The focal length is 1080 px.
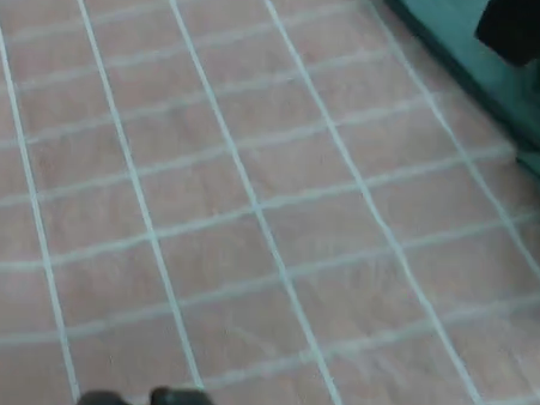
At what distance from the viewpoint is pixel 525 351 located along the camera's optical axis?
1.402 ft

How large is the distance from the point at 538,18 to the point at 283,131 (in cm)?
15.2

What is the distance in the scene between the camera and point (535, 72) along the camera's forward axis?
0.51 metres

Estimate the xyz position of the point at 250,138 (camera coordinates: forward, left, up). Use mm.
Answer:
(512, 9, 30)

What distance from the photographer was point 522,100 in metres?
0.51

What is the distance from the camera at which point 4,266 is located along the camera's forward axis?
0.46 metres

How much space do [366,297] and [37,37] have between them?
0.24 meters

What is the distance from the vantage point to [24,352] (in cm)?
43.0

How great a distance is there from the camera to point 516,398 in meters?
0.41

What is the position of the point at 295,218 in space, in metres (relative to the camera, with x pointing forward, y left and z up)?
(0.477, -0.011, -0.007)

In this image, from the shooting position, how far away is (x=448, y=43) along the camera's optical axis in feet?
1.77

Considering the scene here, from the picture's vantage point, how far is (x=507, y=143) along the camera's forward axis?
0.50m

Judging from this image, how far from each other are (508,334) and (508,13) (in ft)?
0.40

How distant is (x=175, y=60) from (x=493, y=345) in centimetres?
22.1

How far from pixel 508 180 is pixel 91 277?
18.6cm

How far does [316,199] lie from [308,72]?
85 millimetres

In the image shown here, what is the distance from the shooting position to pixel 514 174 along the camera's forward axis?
0.49 m

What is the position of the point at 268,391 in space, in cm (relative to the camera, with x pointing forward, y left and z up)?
(41.8, 0.1, -7.2)
